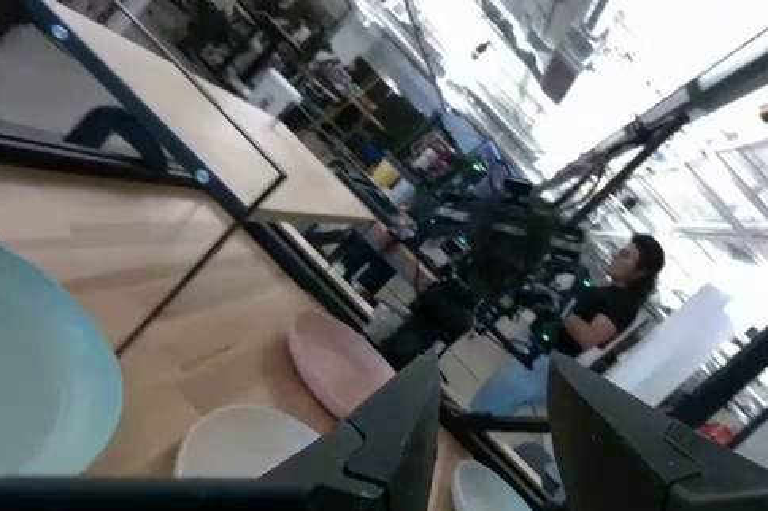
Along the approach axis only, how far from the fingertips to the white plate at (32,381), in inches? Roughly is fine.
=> 6 in
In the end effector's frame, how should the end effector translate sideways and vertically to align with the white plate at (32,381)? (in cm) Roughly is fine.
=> 26 cm to the left, 10 cm down
